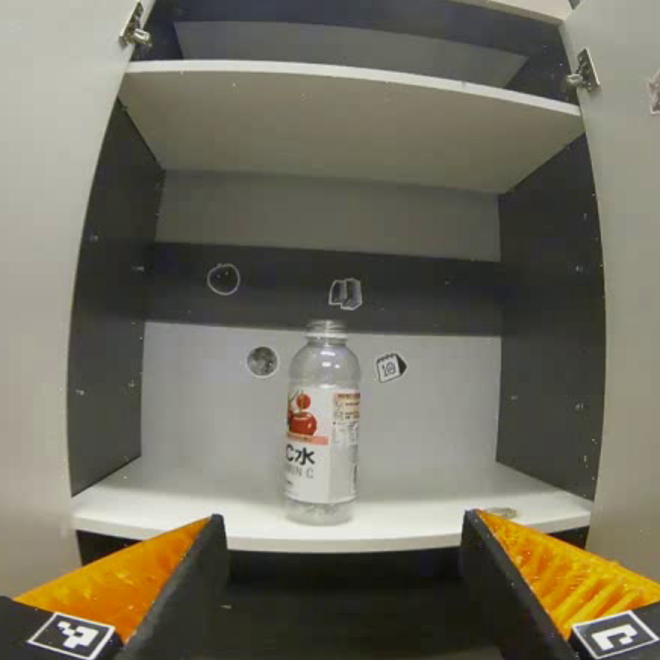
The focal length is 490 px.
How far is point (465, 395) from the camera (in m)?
0.634
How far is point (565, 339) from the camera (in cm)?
47.6
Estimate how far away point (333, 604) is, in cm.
50.2
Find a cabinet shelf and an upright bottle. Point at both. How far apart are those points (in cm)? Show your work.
Cabinet shelf: at (424, 518), depth: about 39.9 cm
Upright bottle: at (323, 423), depth: about 36.7 cm
Gap across the image: about 14.2 cm
Depth gap = 39.9 - 36.7 = 3.2 cm
Straight-line distance = sqrt(gap across the image^2 + depth gap^2) = sqrt(14.2^2 + 3.2^2) = 14.6 cm
